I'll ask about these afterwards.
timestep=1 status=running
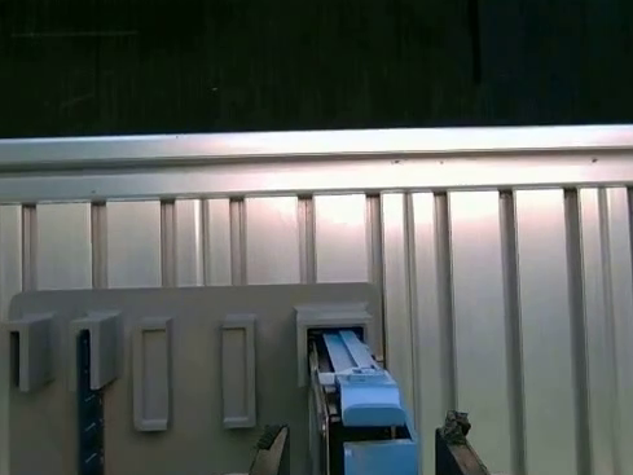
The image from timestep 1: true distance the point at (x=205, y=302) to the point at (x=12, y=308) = 106 mm
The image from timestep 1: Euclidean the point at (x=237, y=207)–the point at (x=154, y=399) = 114 mm
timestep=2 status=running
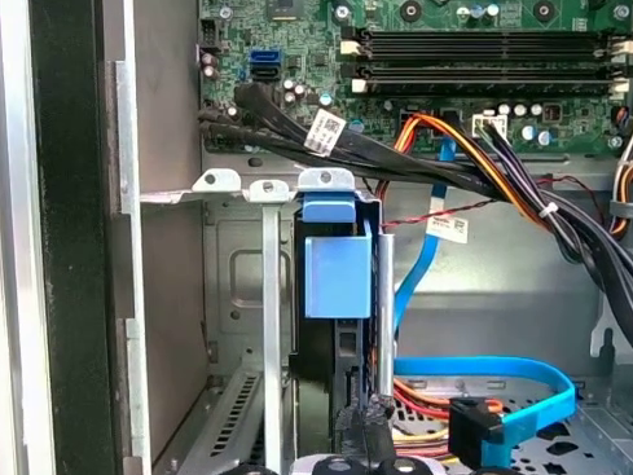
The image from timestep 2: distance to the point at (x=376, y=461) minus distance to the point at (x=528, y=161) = -177 mm
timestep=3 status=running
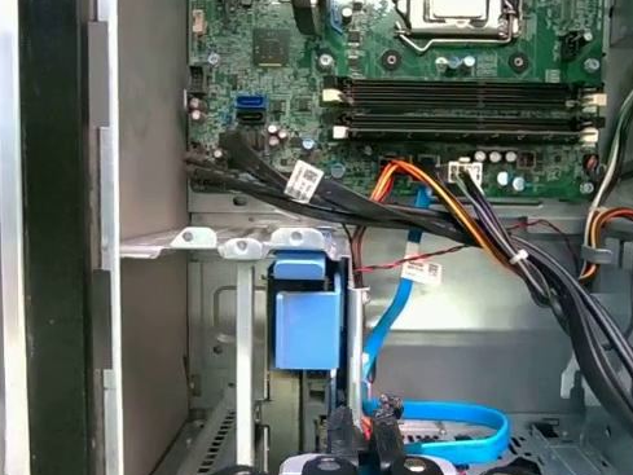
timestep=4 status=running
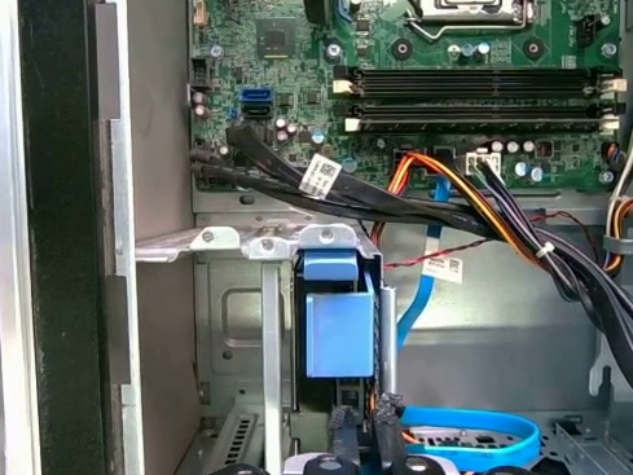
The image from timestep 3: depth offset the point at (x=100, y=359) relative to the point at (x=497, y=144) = -133 mm
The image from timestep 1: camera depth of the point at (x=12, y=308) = 286 mm
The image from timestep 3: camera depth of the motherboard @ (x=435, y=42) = 295 mm
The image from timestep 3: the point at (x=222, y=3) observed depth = 299 mm
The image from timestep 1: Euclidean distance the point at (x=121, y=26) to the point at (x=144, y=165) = 942 mm
